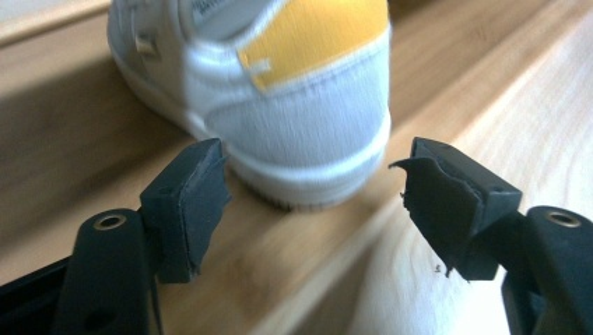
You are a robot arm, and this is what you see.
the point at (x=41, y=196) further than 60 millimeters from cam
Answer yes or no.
yes
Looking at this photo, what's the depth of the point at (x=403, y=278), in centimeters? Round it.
It's about 11 centimeters away.
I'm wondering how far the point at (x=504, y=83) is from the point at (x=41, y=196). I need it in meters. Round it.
It comes to 0.24 meters.
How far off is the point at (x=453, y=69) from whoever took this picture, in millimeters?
175 millimeters or so.
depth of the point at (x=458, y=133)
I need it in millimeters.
Depth: 149 millimeters.
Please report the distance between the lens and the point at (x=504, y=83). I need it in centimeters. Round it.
The point at (x=504, y=83) sits about 17 centimeters away.
